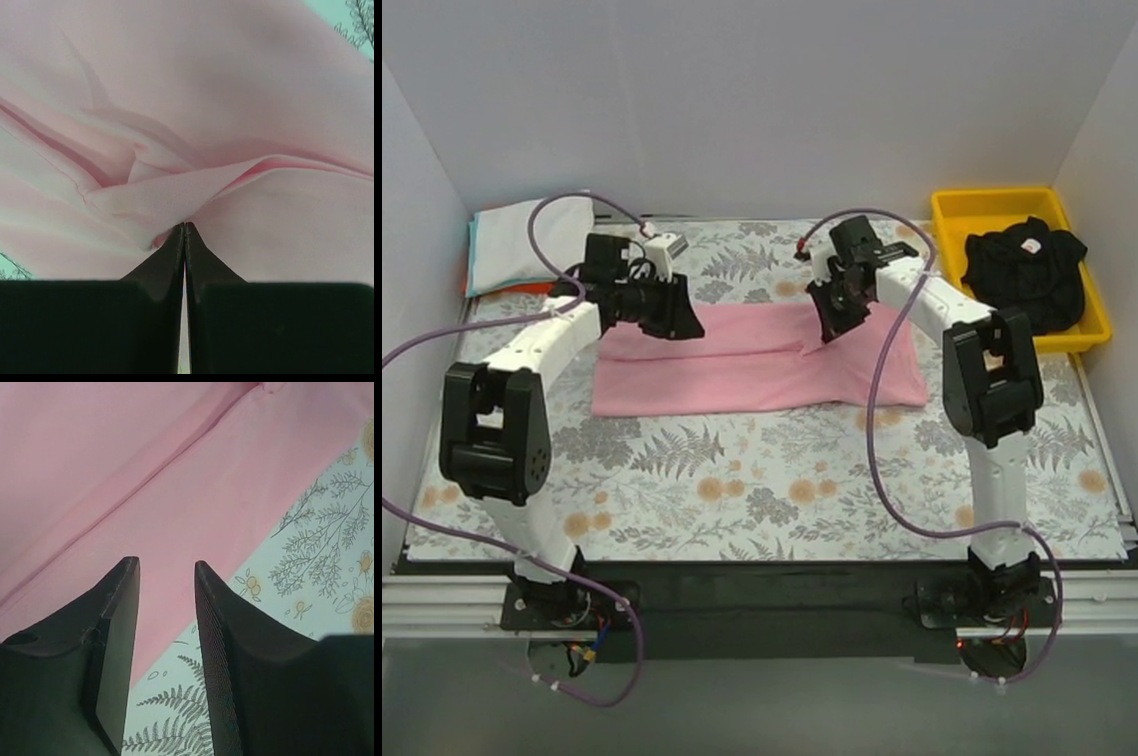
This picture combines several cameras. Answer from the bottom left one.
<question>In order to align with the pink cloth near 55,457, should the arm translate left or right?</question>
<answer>left</answer>
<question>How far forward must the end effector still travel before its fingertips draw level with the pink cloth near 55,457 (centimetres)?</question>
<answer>Roughly 10.3cm ahead of the tips.</answer>
